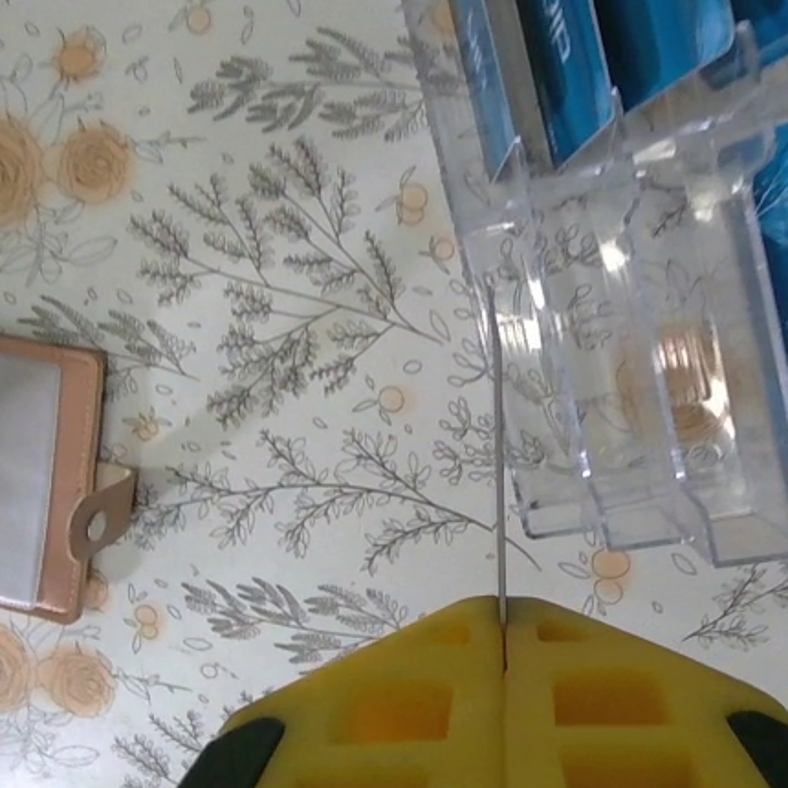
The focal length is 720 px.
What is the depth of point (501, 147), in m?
0.23
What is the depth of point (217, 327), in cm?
25.7
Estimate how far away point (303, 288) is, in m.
0.25
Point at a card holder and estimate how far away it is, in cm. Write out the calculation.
Location: (15, 503)
Edges: (18, 339), (18, 609)
Size in the image = 609 − 339 = 270 px
Real size ≈ 10.6 cm
Distance from the camera = focal length × real size / size in the image = 720 × 10.6 / 270 = 28.3 cm
